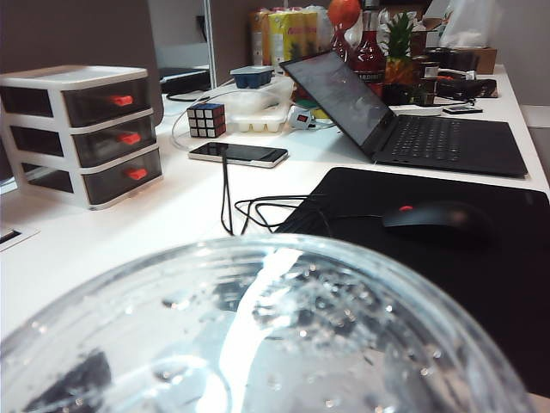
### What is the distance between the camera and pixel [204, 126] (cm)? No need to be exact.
approximately 79 cm

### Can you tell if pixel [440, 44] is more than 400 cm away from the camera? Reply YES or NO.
NO

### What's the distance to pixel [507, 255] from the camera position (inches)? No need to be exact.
approximately 15 in

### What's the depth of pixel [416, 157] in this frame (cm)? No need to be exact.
approximately 62 cm

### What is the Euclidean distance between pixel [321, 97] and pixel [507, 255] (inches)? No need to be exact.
approximately 15 in

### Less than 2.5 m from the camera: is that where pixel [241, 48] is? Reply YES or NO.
YES

